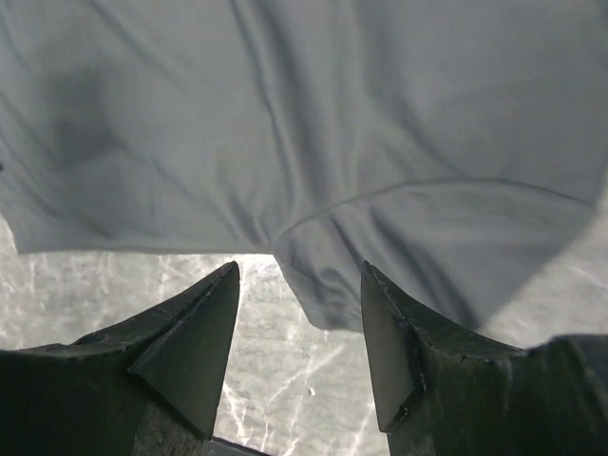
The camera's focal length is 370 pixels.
Estimate the true distance between the spot at (406, 88) and the spot at (135, 310). Give it in centimeters. Round it. Digits only.
32
Estimate depth: the spot at (111, 187). Give it in centimeters. Round it. Digits only.
34
How far into the scene is the spot at (117, 155), counting from the camera, in centimeters? Round it. Digits only.
33
